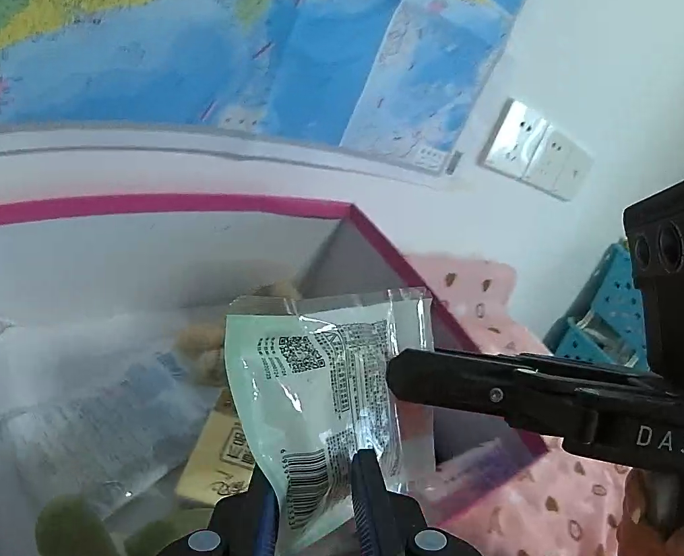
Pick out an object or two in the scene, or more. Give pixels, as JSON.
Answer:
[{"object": "pale green packet", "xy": [317, 393]}]

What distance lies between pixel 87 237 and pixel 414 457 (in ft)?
0.737

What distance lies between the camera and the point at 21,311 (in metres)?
0.223

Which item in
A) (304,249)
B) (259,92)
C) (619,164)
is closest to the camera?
(259,92)

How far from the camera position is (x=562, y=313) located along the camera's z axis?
2.799 ft

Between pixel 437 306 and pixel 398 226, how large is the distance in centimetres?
17.3

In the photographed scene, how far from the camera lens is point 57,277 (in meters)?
0.227

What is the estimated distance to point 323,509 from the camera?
0.108m

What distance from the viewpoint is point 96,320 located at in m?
0.263

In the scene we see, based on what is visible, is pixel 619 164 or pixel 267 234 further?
pixel 619 164

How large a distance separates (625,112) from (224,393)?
0.658 m

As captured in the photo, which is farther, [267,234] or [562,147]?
[562,147]

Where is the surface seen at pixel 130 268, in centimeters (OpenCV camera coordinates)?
(-14.3, -1.1, 25.8)

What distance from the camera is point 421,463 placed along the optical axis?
0.497ft

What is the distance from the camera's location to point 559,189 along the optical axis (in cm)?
52.3

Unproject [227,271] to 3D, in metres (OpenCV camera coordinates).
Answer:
(-0.086, -0.006, 0.308)

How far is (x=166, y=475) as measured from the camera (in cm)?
19.3

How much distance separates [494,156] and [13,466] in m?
0.491
